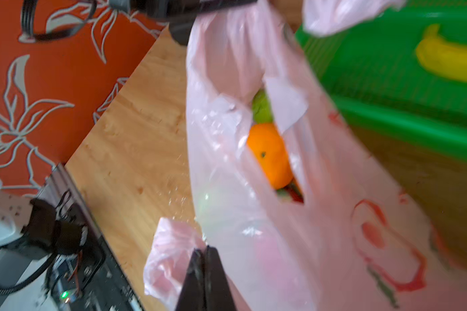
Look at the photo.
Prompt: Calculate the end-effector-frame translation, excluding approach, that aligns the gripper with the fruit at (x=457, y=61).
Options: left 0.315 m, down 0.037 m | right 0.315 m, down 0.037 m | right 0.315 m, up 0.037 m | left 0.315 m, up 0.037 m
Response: right 0.315 m, up 0.037 m

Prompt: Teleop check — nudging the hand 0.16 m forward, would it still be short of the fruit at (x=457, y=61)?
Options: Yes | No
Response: Yes

